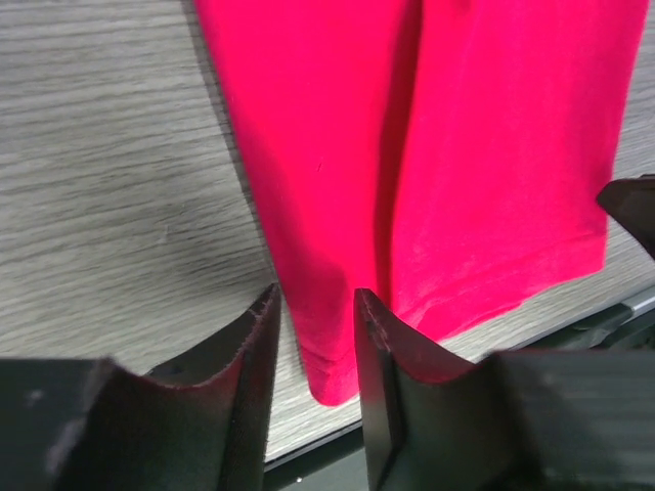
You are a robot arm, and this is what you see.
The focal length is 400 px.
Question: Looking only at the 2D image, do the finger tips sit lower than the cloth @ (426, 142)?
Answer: yep

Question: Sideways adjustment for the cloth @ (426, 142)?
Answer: right by 4.0cm

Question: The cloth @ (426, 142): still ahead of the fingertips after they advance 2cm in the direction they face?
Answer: yep

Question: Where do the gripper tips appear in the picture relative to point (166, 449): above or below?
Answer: above

